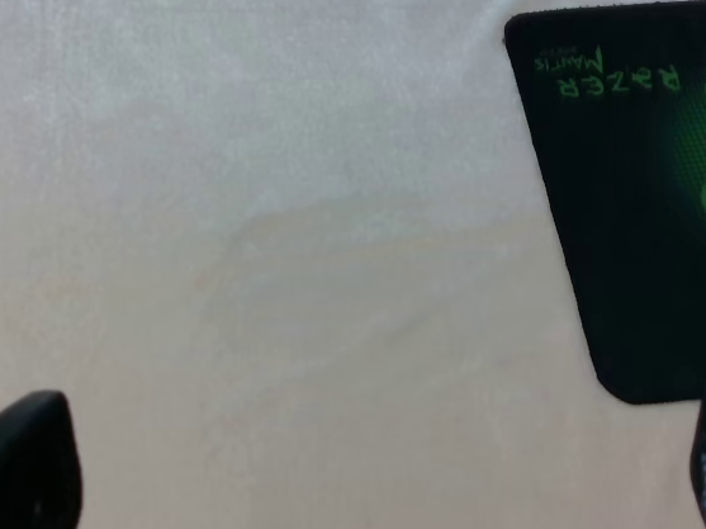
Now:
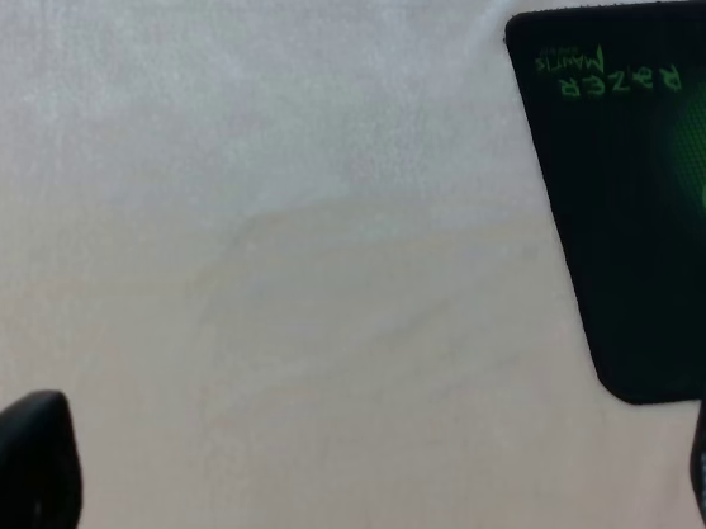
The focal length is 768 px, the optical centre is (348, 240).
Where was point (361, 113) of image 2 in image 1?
[361, 114]
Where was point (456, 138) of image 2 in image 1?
[456, 139]
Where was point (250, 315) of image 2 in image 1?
[250, 315]
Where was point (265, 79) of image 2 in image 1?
[265, 79]
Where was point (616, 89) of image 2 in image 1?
[615, 89]
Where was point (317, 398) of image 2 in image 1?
[317, 399]
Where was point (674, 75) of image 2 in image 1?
[673, 76]
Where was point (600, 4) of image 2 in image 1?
[599, 4]
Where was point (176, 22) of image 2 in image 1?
[176, 22]
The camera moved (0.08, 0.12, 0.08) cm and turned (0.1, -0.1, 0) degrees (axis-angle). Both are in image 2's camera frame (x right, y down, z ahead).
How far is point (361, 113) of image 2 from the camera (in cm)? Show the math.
Match in image 1: (361, 114)
Lens distortion: small
With the camera's turn undone = (361, 114) rotated by (-0.1, 0.1, 0) degrees = (362, 115)
Parallax in y = 115 - 113 = 2 px, too small to triangulate
Depth by eye ~ 44.5 cm
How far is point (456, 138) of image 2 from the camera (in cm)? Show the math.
Match in image 1: (456, 139)
Lens distortion: small
With the camera's turn undone = (456, 139) rotated by (-0.1, 0.1, 0) degrees = (457, 140)
Parallax in y = 140 - 138 = 2 px, too small to triangulate
Depth by eye ~ 43.6 cm
